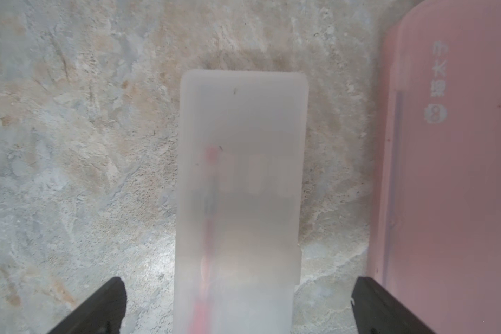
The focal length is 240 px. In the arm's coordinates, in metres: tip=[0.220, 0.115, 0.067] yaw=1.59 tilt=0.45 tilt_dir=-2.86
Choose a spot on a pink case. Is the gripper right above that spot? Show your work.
Pink case: at (466, 166)
Spot straight below the gripper: (251, 236)
Offset right in the image ~ 0.117 m
Offset up in the image ~ 0.042 m
Image right, in the arm's axes = (cos(yaw), sin(yaw)) = (cos(1.59), sin(1.59)) = (-0.019, 1.000)
Image up, in the arm's axes = (-sin(yaw), cos(yaw)) = (-1.000, -0.019)
Move = offset right * image right + offset up * image up = 0.117 * (-0.019, 1.000) + 0.042 * (-1.000, -0.019) = (-0.044, 0.116) m
New position = tip + move = (0.220, 0.115) + (-0.044, 0.116) = (0.176, 0.231) m
Distance to move = sqrt((-0.044)**2 + 0.116**2) = 0.124 m
Lined up (within 0.02 m)? 0.124 >= 0.02, so no
